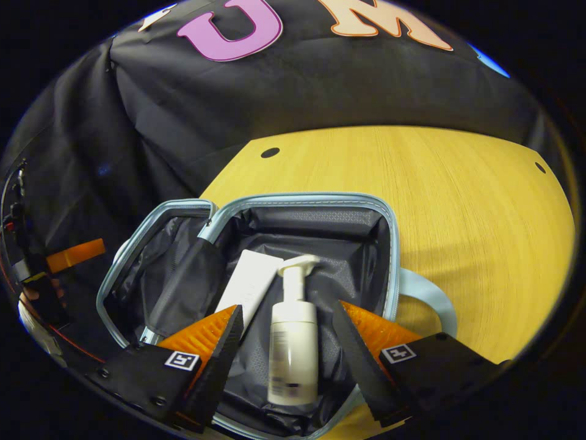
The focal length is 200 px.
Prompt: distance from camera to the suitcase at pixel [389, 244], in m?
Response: 0.176 m, roughly.

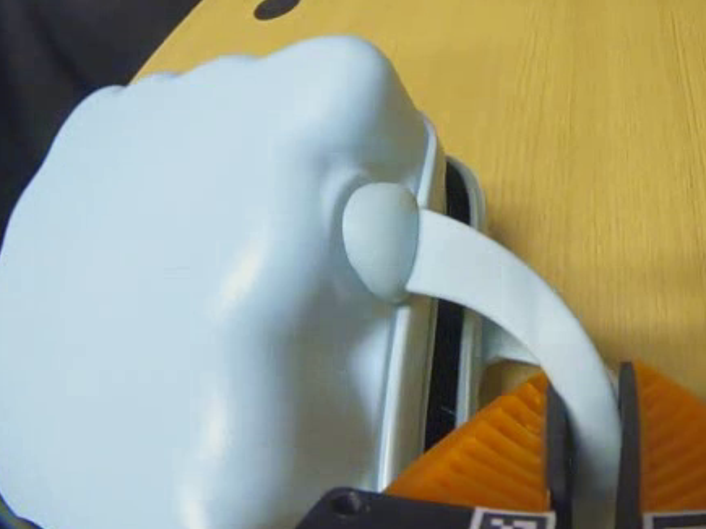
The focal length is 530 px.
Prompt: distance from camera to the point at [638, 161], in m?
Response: 0.297 m, roughly.

